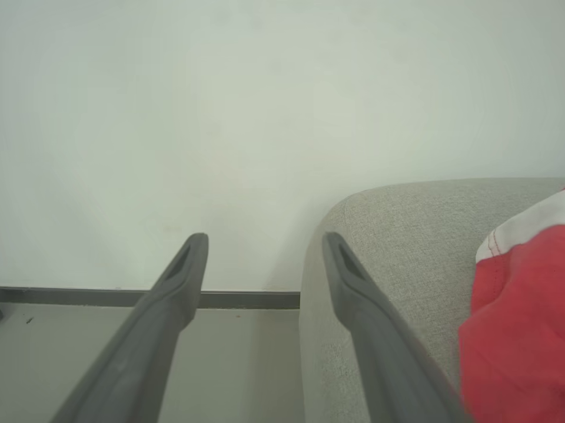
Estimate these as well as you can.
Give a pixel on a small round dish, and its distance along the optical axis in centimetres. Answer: Not in view.
